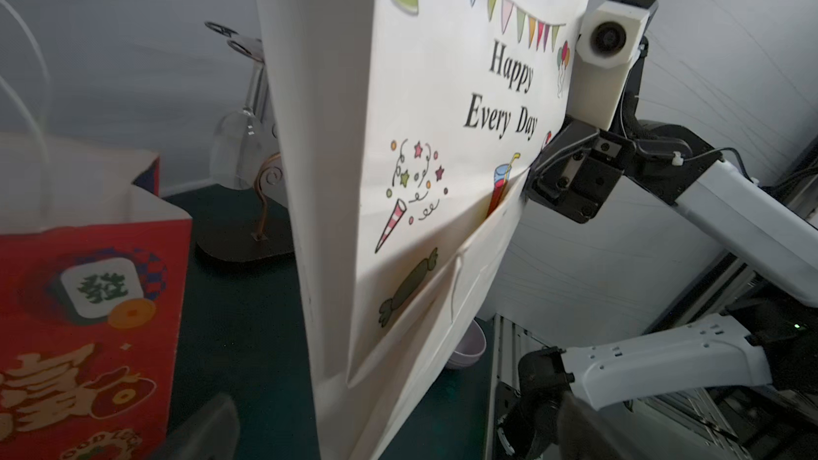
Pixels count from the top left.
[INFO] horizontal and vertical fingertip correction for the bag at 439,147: 17 mm right, 56 mm up
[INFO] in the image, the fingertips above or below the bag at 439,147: below
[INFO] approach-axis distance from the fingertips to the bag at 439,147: 67 mm
